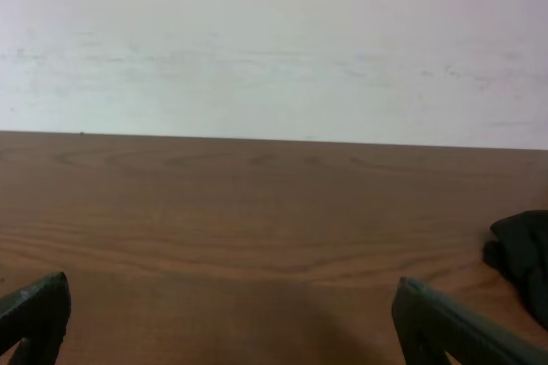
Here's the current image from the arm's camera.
- how much further does the gripper need to advance to be level with the black garment seen at (522,254)
[centimeters] Roughly is fine.
- 19 cm.
- Please say whether the black garment seen at (522,254) lies to the right of the robot's hand. (Y/N)
- Y.
